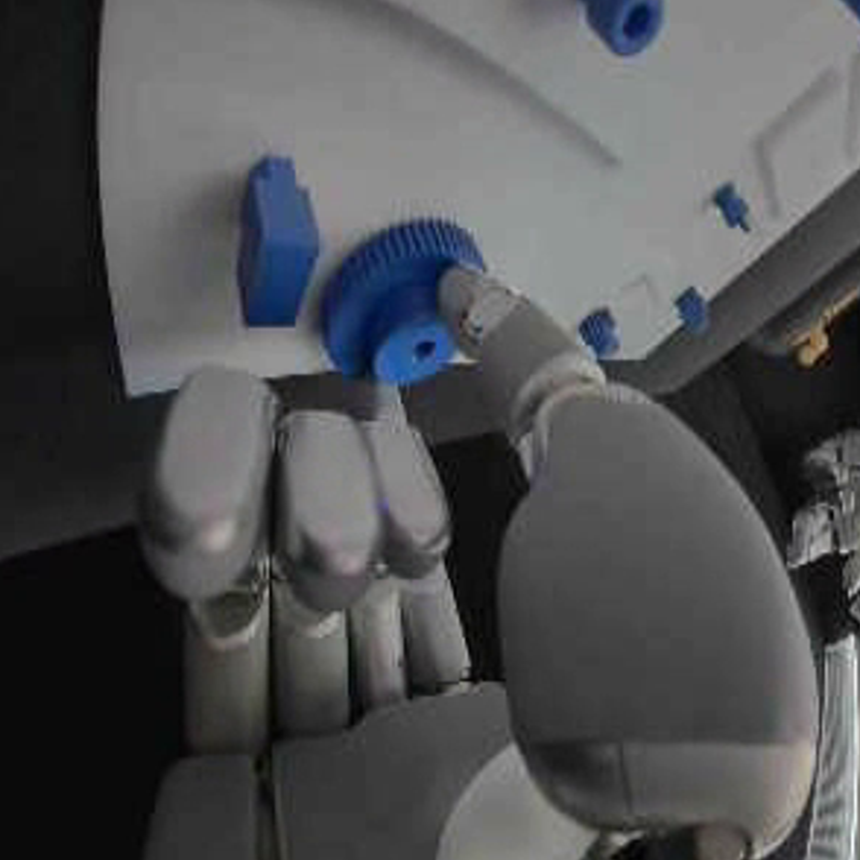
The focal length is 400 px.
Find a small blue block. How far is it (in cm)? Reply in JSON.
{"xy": [279, 241], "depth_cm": 6.4}
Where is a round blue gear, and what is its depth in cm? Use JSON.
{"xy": [381, 317], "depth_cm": 12.4}
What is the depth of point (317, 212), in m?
0.09
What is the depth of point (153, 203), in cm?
6.4
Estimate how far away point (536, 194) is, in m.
0.12
